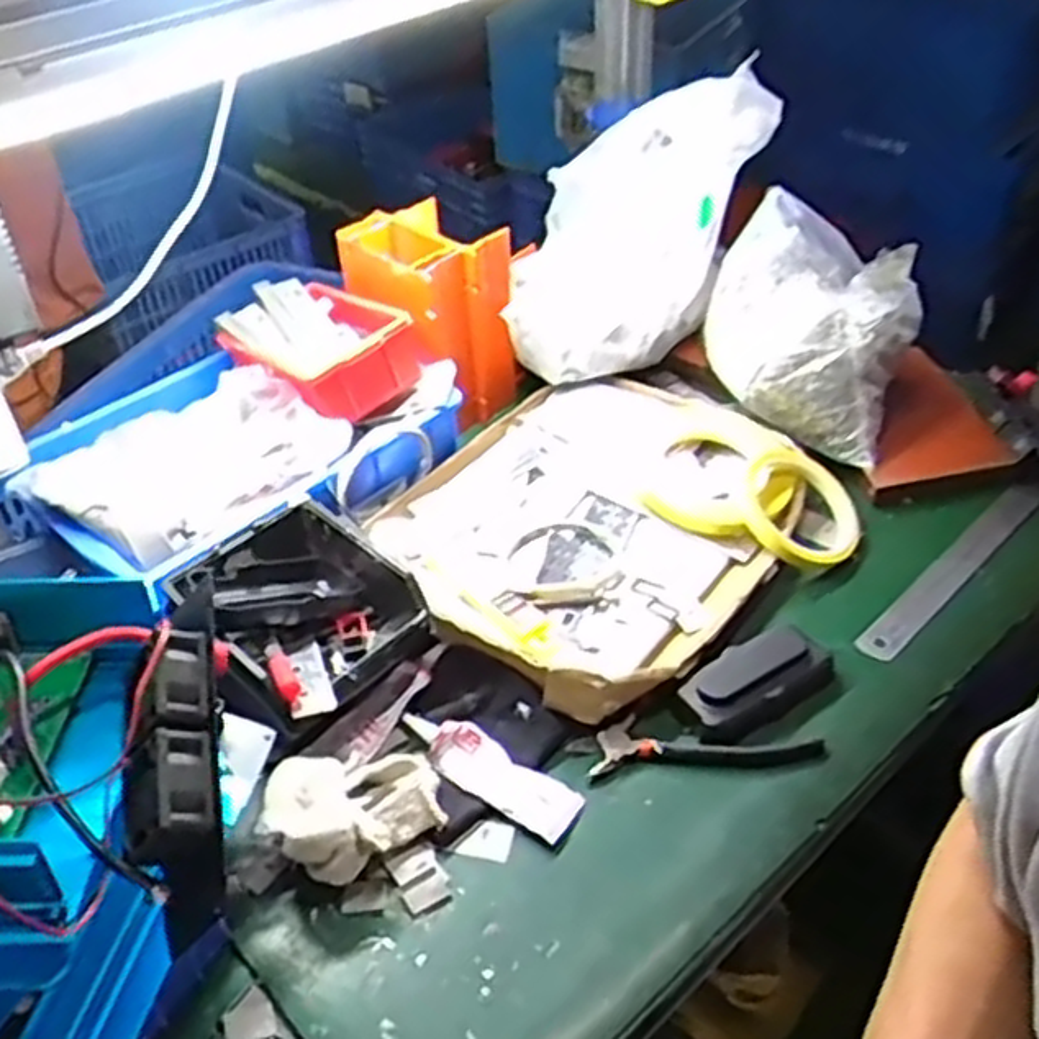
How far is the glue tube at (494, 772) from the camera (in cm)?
63.6
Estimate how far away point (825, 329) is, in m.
0.773
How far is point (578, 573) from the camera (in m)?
0.763
